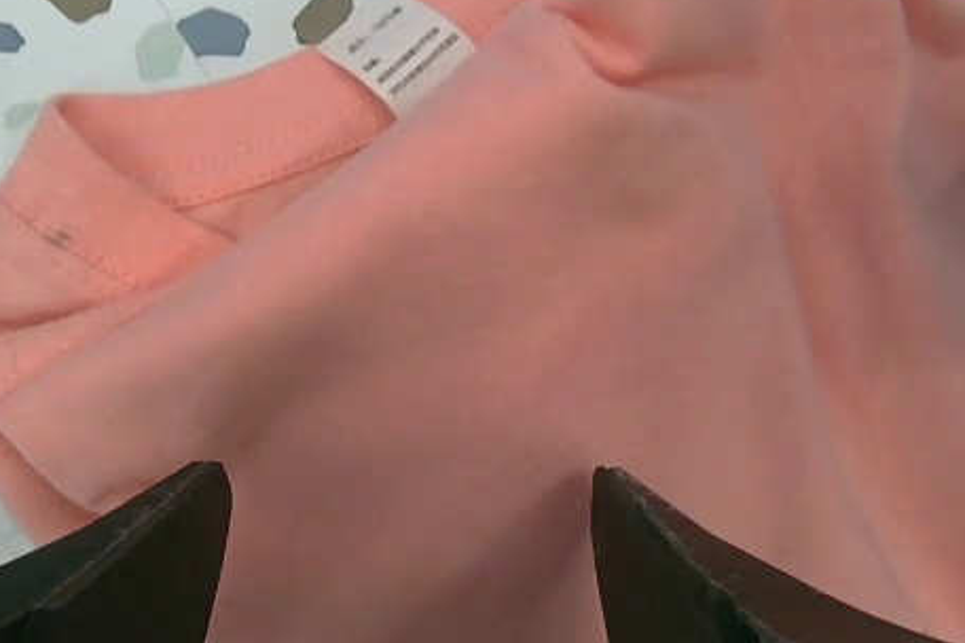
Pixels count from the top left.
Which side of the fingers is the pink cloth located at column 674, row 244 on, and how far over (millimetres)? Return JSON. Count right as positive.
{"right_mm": 53}
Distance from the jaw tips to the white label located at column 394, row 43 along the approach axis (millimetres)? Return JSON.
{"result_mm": 96}
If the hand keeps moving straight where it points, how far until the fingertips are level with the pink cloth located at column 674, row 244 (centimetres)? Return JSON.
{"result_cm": 4.5}
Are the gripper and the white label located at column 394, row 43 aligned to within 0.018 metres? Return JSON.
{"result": false}
